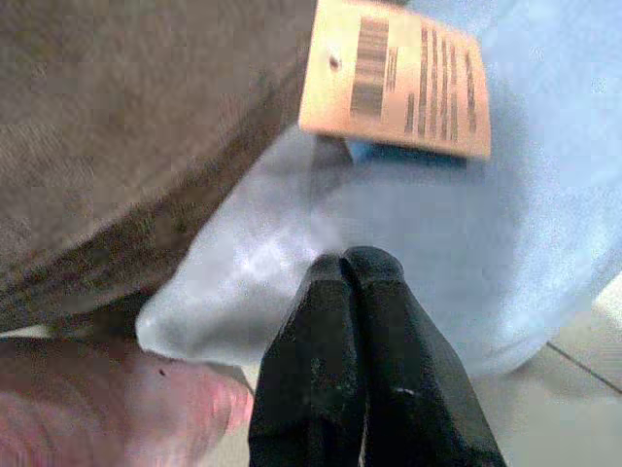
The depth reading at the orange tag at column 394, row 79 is 0.12m.
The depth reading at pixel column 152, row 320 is 0.13m.
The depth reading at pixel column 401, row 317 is 0.07m.
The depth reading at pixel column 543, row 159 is 0.13m.
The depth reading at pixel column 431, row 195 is 0.12m.
